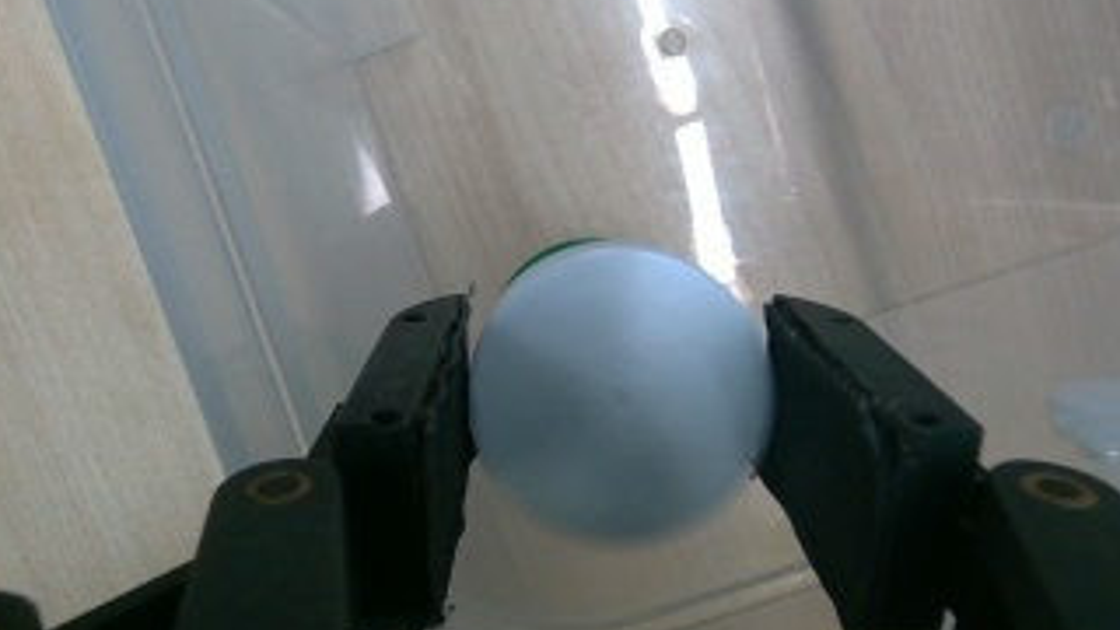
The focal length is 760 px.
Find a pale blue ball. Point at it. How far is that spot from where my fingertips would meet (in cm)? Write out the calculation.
Where the fingertips would meet: at (611, 351), depth ≈ 11.2 cm
Pale blue ball: at (621, 414), depth ≈ 8.7 cm
Forward = object depth - fingertip depth = 8.7 - 11.2 = -2.5 cm
Right of the fingertips ≈ -0.1 cm
Down from the fingertips ≈ 0.6 cm
Straight-line distance = sqrt(forward^2 + right^2 + down^2) = sqrt((-2.5)^2 + (-0.1)^2 + 0.6^2) = 2.6 cm
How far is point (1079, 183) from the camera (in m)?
0.17
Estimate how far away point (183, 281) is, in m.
0.17
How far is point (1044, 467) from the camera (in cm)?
7.0
